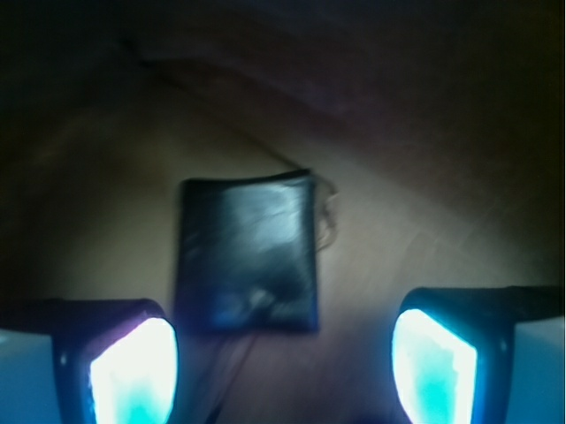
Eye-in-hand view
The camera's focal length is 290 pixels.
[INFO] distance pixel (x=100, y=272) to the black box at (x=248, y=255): 5.8 cm
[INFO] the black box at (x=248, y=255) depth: 8.4 cm
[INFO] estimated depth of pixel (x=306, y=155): 11.1 cm
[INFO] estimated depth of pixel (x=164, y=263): 10.3 cm
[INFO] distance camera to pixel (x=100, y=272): 10.2 cm
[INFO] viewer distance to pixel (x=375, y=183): 11.0 cm
